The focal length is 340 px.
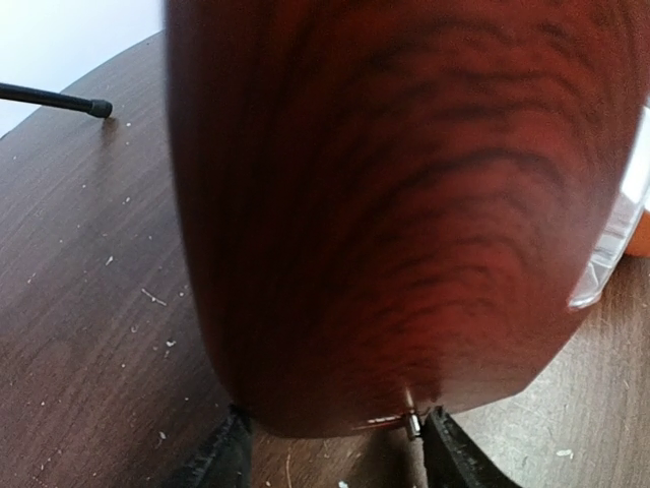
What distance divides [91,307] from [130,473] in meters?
0.09

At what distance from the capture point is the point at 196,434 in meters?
0.11

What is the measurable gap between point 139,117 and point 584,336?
0.35 m

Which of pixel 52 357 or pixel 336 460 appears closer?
pixel 336 460

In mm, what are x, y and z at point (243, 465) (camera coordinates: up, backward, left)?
(-61, -83, 26)

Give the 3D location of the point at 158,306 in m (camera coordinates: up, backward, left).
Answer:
(-0.024, -0.143, 0.081)

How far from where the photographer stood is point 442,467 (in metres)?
0.07

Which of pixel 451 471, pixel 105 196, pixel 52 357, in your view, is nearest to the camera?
pixel 451 471

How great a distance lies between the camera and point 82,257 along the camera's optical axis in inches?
6.44

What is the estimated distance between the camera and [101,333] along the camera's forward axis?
0.14 m

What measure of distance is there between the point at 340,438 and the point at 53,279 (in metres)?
0.18

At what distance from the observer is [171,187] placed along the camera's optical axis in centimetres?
19.2

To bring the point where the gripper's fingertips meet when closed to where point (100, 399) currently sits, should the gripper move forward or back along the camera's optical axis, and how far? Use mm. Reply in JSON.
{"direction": "forward", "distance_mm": 23}

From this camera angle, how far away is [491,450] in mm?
100

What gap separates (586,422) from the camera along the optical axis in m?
0.10

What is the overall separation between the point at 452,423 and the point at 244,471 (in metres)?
0.06

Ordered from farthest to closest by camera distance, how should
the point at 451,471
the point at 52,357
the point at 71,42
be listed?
the point at 71,42, the point at 52,357, the point at 451,471

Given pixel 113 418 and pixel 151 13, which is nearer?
pixel 113 418

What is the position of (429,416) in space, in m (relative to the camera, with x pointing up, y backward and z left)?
(-0.047, -0.088, -0.027)

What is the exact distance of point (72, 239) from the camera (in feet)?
0.57

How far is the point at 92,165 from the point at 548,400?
32.5cm

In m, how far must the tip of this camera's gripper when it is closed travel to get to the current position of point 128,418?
0.09

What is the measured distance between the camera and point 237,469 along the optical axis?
7.9cm

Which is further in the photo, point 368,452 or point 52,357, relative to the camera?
point 52,357

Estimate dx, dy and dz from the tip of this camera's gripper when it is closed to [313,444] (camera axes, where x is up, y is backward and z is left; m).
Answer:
(-0.015, -0.014, 0.008)

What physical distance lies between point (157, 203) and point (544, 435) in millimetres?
225

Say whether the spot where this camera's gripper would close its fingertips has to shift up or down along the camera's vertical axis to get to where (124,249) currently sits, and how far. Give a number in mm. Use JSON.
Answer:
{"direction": "up", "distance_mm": 55}
